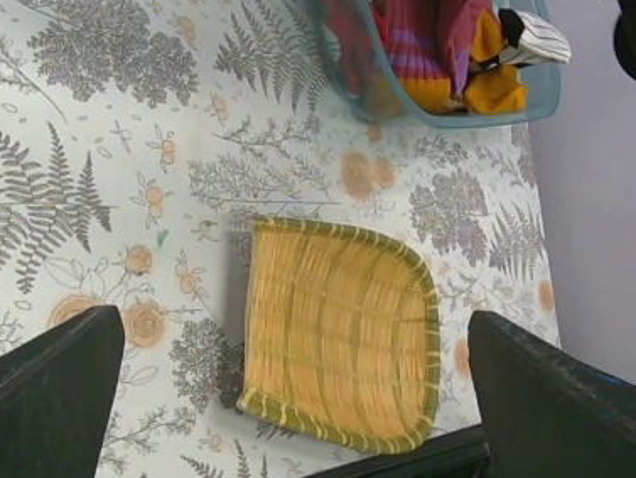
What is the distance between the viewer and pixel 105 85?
1.334 feet

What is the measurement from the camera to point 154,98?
1.420 ft

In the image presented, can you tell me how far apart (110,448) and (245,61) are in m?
0.293

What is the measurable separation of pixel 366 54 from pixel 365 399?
265mm

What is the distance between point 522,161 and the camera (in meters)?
0.833

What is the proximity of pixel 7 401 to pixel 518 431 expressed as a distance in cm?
8.2

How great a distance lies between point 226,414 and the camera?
43.2 cm

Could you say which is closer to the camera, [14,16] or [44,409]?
[44,409]

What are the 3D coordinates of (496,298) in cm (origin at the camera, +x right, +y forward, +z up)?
(19.5, 72.6, -6.4)

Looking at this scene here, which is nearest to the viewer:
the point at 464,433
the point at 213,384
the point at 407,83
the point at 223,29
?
the point at 213,384

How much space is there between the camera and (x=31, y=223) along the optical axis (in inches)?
14.04

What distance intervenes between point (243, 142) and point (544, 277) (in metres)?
0.487

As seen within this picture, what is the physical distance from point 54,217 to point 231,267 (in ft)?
0.425

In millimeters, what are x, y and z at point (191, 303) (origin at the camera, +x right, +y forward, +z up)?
(-82, 426, -42)

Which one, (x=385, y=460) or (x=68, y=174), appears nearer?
(x=68, y=174)

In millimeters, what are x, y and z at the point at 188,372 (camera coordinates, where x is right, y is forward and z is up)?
(-82, 415, -84)

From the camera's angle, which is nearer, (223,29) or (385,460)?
(223,29)

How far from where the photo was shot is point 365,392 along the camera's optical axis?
0.520 m

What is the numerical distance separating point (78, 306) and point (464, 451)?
1.325ft

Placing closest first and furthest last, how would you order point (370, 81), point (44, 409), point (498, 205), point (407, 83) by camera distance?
point (44, 409), point (370, 81), point (407, 83), point (498, 205)

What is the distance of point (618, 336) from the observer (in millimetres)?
820

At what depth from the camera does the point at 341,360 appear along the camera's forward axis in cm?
51.1

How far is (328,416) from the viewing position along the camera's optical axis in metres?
0.464
